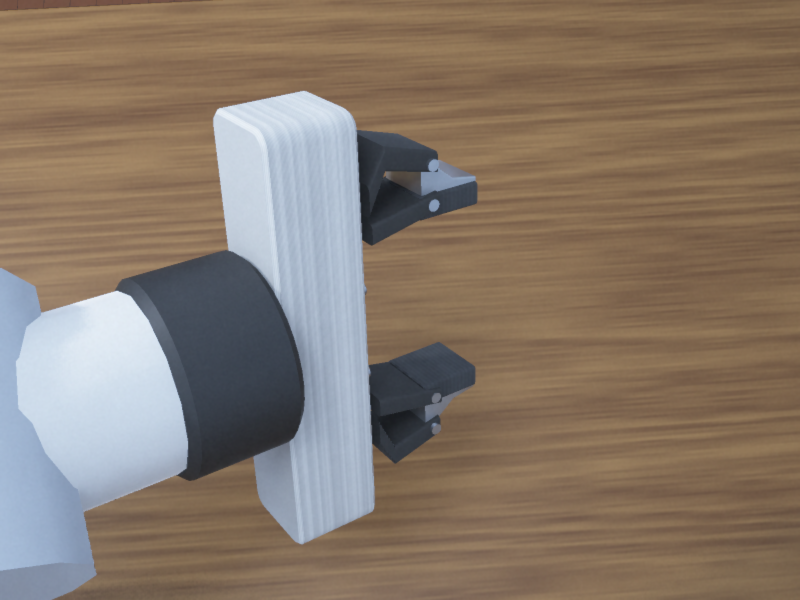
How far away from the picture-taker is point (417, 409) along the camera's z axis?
1.297ft

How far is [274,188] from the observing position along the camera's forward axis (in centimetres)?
30.3

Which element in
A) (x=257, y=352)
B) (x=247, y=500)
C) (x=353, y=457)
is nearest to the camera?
(x=257, y=352)

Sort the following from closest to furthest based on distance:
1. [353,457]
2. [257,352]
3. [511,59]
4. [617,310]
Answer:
[257,352] → [353,457] → [617,310] → [511,59]

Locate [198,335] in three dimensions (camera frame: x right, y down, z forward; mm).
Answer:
(-62, 11, 301)

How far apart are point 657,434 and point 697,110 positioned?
21.2 centimetres

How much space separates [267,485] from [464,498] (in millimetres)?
171

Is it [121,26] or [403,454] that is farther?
[121,26]

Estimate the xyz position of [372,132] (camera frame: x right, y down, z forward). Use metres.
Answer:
(-0.010, -0.060, 0.350)

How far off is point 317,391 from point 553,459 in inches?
8.95

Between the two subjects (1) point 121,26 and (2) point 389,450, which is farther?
(1) point 121,26

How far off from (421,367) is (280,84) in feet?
0.94

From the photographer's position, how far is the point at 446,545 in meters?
0.52

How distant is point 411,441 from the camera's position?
39.0 centimetres

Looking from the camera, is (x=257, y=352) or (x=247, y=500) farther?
(x=247, y=500)

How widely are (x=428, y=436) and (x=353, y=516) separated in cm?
4.4

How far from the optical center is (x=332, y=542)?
515 millimetres

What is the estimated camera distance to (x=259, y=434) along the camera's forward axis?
0.32 metres

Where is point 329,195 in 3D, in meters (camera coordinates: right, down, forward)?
(-0.023, -0.034, 0.316)

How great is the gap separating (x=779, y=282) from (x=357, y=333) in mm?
332

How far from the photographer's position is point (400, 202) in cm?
34.6

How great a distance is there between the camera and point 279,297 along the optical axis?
0.32 m

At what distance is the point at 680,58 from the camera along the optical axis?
630mm
